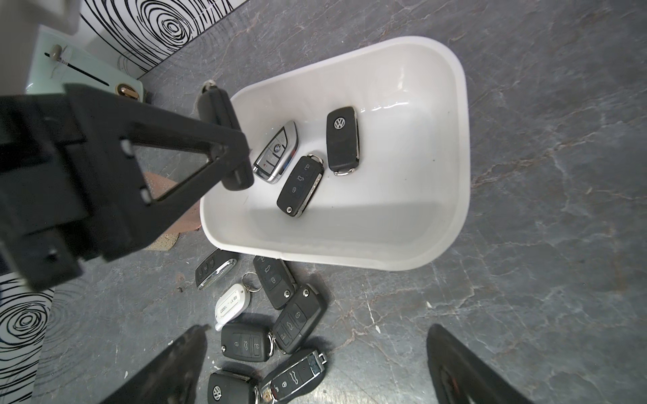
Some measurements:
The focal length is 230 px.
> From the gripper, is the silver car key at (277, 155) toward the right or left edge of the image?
Left
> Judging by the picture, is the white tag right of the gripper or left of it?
Left
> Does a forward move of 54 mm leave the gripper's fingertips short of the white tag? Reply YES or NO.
YES
